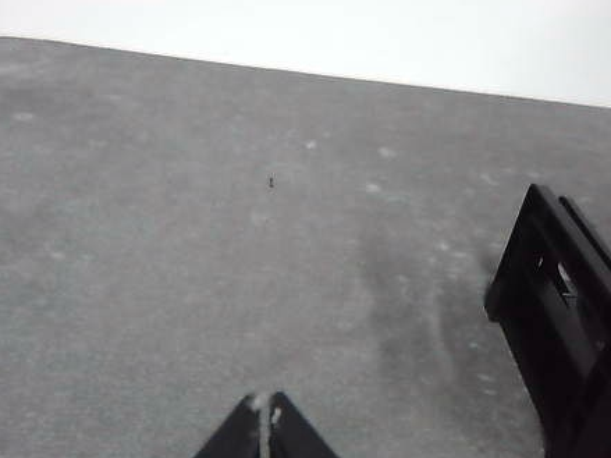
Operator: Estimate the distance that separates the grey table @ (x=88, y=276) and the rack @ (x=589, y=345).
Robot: 248 millimetres
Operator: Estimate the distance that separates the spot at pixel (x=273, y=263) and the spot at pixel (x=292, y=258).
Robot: 14 millimetres
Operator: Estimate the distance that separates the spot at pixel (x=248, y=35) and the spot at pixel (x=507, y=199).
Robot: 341 millimetres
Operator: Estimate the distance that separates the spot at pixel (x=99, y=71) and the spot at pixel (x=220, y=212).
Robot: 299 millimetres
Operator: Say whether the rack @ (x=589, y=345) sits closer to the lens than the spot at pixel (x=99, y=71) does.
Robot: yes
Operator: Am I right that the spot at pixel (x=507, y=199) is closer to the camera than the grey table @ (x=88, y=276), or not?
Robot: no
